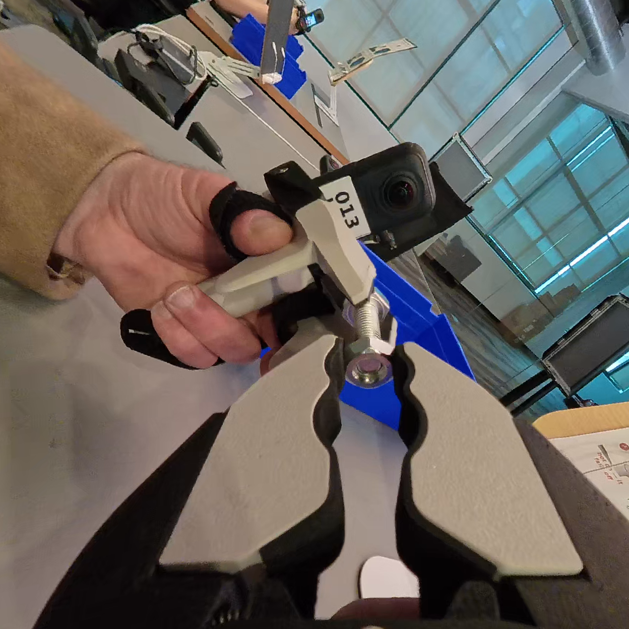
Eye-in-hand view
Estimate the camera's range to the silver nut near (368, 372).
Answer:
13.3 cm
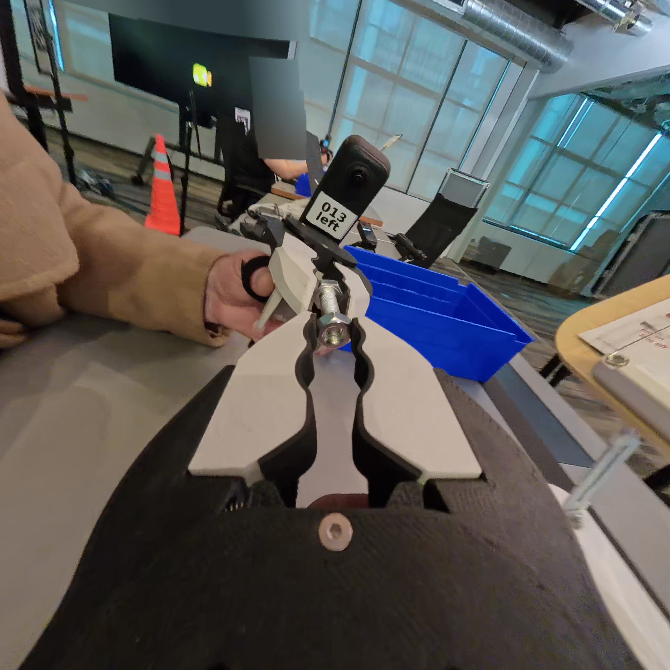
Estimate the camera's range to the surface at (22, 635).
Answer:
13.7 cm
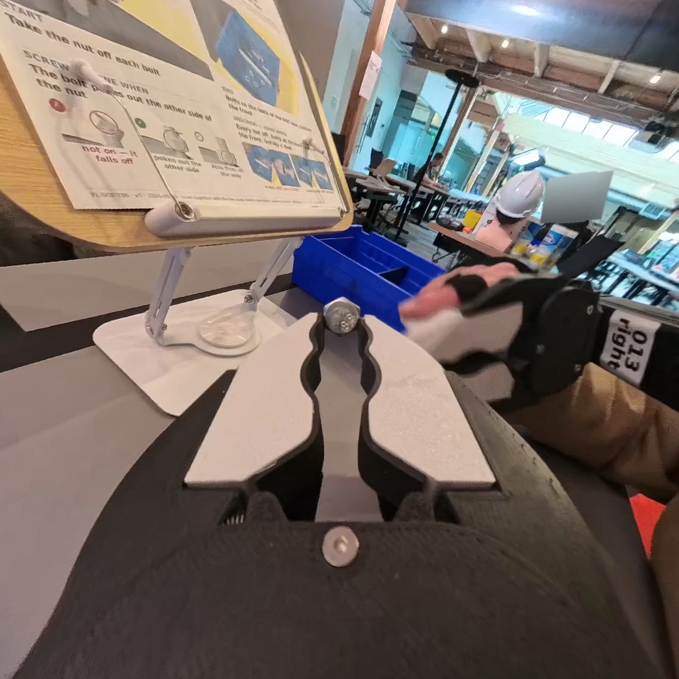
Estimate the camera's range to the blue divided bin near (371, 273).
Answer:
43.1 cm
